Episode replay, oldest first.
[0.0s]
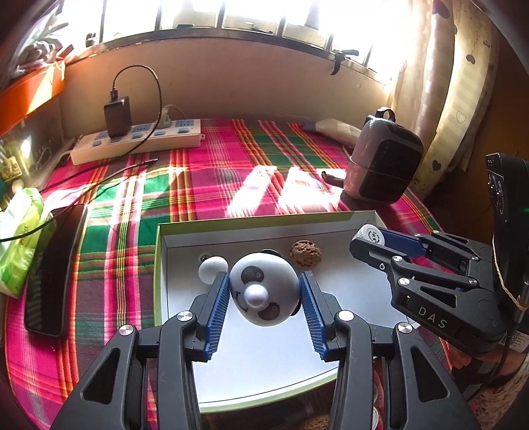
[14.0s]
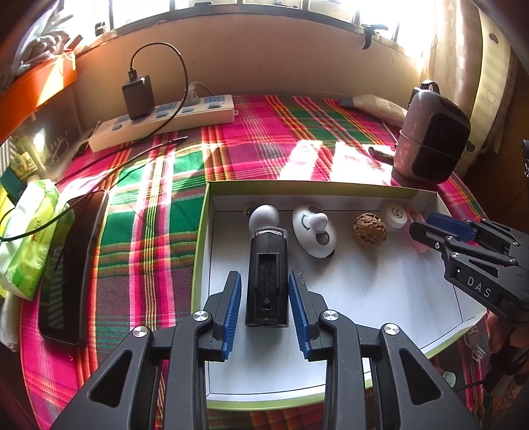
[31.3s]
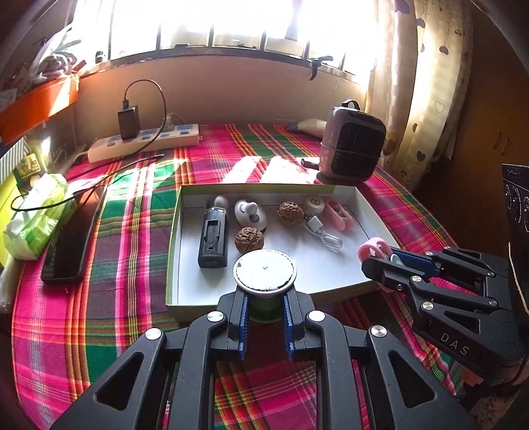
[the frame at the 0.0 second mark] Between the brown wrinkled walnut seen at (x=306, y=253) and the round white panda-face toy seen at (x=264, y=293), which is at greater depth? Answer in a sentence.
Comparing how far the brown wrinkled walnut seen at (x=306, y=253) and the round white panda-face toy seen at (x=264, y=293) are from the camera, the farther is the brown wrinkled walnut.

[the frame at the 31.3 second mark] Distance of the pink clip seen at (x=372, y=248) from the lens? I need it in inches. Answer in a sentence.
The distance between the lens and the pink clip seen at (x=372, y=248) is 5.6 inches.

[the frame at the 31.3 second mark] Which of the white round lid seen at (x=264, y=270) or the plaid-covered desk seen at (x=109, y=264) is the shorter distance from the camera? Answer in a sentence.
Comparing the white round lid seen at (x=264, y=270) with the plaid-covered desk seen at (x=109, y=264), the nearer to the camera is the white round lid.

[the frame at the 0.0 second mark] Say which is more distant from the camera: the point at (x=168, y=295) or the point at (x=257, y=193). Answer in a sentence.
For the point at (x=168, y=295) versus the point at (x=257, y=193), the deeper object is the point at (x=257, y=193).

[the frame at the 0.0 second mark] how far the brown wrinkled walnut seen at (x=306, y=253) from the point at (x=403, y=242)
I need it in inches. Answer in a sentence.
From the brown wrinkled walnut seen at (x=306, y=253) to the point at (x=403, y=242) it is 3.6 inches.

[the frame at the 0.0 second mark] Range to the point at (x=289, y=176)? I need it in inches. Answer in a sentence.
The picture puts the point at (x=289, y=176) at a depth of 11.7 inches.

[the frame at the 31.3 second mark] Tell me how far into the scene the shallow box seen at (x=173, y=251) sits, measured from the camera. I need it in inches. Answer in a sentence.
The picture puts the shallow box seen at (x=173, y=251) at a depth of 6.5 inches.

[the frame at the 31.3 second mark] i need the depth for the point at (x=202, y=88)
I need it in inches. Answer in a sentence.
The distance between the lens and the point at (x=202, y=88) is 16.8 inches.

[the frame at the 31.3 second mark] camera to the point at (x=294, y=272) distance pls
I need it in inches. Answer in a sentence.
In camera coordinates, the point at (x=294, y=272) has a depth of 4.1 inches.

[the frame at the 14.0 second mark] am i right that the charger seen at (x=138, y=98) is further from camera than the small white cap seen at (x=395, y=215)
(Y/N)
Y

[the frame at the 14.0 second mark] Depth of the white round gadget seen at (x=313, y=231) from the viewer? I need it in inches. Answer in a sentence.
The white round gadget seen at (x=313, y=231) is at a depth of 5.6 inches.

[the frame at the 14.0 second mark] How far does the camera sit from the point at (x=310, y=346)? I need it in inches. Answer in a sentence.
The point at (x=310, y=346) has a depth from the camera of 2.6 inches.

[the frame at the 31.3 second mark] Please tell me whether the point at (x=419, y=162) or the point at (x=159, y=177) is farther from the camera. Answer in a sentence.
For the point at (x=419, y=162) versus the point at (x=159, y=177), the deeper object is the point at (x=419, y=162).

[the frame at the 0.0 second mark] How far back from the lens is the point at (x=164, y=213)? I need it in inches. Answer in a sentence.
Looking through the camera, the point at (x=164, y=213) is about 8.2 inches away.

